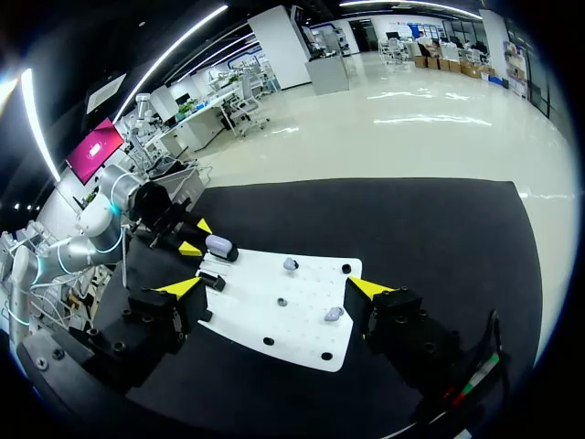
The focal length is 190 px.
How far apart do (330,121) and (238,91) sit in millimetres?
2081

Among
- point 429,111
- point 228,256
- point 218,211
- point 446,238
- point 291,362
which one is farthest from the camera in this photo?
point 429,111

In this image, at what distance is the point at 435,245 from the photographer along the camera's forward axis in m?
0.217

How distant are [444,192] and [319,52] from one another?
493.7cm

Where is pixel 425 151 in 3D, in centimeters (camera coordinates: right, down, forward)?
(131.0, -56.8, 133.5)

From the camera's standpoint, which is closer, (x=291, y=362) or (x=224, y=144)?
(x=291, y=362)

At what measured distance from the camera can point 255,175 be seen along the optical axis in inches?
82.22

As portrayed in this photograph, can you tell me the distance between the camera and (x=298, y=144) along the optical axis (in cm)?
219.3

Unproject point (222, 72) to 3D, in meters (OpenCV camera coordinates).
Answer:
(-1.519, -3.639, 3.848)

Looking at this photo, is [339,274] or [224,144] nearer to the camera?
[339,274]

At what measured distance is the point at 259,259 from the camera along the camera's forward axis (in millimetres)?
320

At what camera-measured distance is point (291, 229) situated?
1.139 feet

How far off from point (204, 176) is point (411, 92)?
3659 millimetres

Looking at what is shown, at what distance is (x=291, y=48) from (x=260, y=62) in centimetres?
151.5

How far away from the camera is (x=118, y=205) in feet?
1.033

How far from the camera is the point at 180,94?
5.166 m

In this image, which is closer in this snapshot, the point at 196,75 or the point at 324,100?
the point at 324,100

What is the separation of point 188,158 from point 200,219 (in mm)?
3910

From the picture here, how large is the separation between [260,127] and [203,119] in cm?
153.1

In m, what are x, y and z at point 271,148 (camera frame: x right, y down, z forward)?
(-0.123, -0.835, 2.389)

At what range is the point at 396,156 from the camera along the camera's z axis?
4.748 feet

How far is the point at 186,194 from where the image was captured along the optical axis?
51.4cm

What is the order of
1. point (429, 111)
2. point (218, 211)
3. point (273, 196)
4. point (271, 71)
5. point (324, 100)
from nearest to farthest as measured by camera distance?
1. point (273, 196)
2. point (218, 211)
3. point (429, 111)
4. point (324, 100)
5. point (271, 71)
